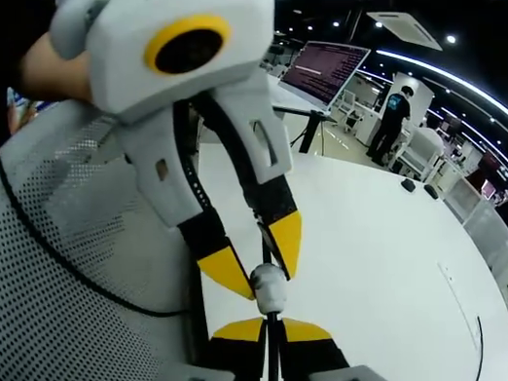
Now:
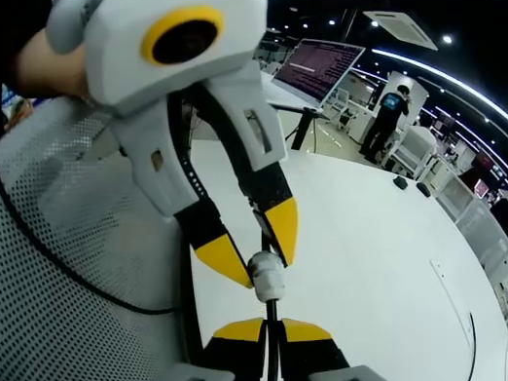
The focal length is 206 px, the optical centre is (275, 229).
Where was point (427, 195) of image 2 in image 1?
[435, 197]
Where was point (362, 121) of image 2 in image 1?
[369, 123]
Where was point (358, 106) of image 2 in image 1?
[364, 108]
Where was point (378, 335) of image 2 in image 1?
[385, 339]
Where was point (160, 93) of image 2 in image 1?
[165, 101]
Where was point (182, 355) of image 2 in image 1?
[189, 357]
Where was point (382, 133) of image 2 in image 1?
[389, 136]
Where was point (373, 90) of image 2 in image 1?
[379, 91]
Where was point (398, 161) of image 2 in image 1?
[405, 163]
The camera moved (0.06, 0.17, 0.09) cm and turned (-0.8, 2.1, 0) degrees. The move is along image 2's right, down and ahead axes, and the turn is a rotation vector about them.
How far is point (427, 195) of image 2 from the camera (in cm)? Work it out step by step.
Match in image 1: (435, 197)
Lens distortion: too large to triangulate
Estimated depth ≈ 83.5 cm
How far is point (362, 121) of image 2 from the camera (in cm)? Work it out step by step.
Match in image 1: (369, 123)
Lens distortion: too large to triangulate
Estimated depth ≈ 364.6 cm
